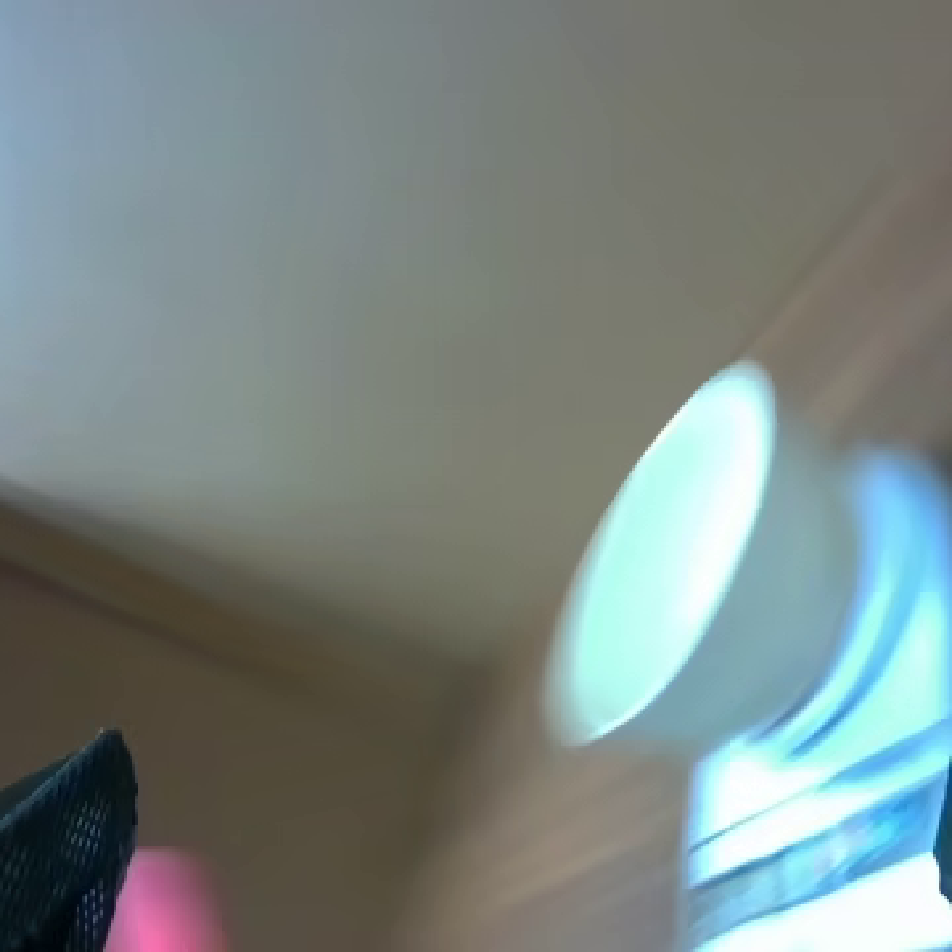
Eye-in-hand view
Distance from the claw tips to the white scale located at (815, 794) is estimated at 10.6 inches.
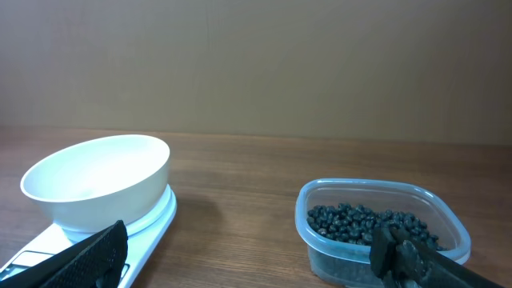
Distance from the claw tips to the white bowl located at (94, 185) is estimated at 14.7 inches.
